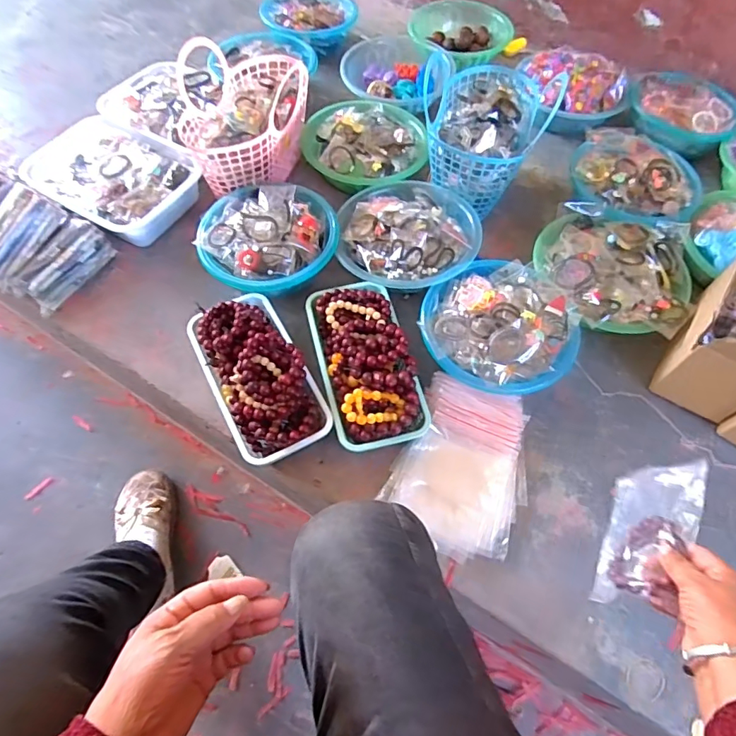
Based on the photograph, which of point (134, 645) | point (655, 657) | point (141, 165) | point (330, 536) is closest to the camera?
point (134, 645)

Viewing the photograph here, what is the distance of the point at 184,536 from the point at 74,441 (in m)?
0.296

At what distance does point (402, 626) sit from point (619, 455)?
46.9 centimetres

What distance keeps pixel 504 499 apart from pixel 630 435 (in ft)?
0.736

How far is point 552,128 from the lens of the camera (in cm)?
99.0

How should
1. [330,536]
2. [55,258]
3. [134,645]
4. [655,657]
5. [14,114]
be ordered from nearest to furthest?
[134,645]
[330,536]
[655,657]
[55,258]
[14,114]

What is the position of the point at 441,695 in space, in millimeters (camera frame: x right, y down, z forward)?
(54, 242, 358)

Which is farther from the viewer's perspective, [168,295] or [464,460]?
[168,295]

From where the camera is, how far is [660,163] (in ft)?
2.786

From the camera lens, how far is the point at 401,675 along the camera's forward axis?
363mm

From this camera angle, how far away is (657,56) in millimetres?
1108

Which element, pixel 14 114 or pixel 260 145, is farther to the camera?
pixel 14 114

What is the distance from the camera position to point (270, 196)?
79.4cm

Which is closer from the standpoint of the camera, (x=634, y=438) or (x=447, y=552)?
(x=447, y=552)

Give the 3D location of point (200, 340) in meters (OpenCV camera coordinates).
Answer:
(-0.230, -0.038, 0.668)

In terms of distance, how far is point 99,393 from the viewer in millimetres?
937

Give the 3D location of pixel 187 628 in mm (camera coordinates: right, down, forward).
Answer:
(-124, 179, 331)

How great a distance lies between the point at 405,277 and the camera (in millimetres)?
756

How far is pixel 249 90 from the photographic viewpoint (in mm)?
848

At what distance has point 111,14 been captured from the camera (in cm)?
124.6

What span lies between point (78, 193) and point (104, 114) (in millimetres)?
190

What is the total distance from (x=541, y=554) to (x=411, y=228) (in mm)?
522

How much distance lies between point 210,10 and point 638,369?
1.305 metres
